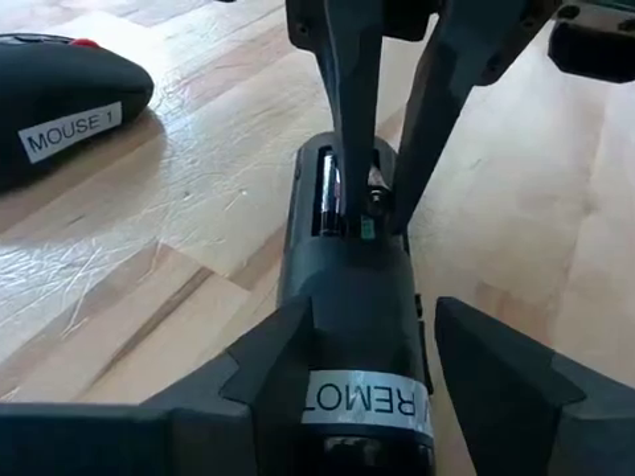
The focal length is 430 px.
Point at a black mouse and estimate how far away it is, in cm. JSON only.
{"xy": [20, 107], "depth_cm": 15.3}
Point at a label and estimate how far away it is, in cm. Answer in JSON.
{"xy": [361, 396], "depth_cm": 10.0}
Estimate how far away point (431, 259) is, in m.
0.158
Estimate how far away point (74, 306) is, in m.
0.132
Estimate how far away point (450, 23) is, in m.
0.114
